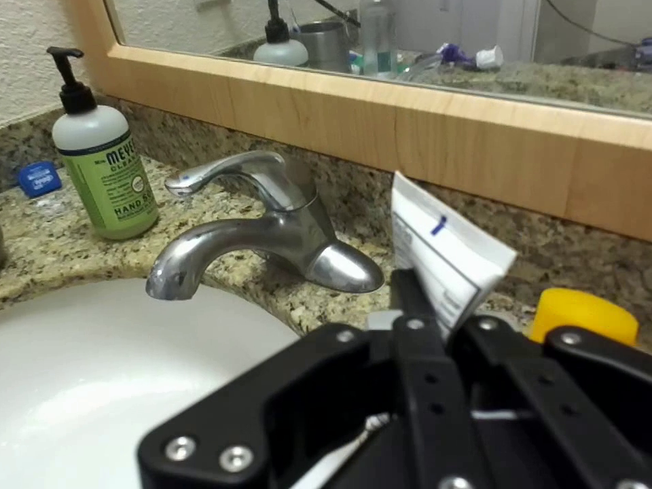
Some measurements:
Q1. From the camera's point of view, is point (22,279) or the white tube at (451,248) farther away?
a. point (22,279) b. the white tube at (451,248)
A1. a. point (22,279)

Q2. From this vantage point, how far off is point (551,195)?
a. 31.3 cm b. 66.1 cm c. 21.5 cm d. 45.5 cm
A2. a. 31.3 cm

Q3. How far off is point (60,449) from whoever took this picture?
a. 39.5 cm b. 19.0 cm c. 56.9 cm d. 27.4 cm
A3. a. 39.5 cm

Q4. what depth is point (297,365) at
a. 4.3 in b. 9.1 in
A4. a. 4.3 in

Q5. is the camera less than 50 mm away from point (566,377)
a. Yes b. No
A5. b. No

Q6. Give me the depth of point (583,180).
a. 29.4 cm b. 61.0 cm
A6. a. 29.4 cm

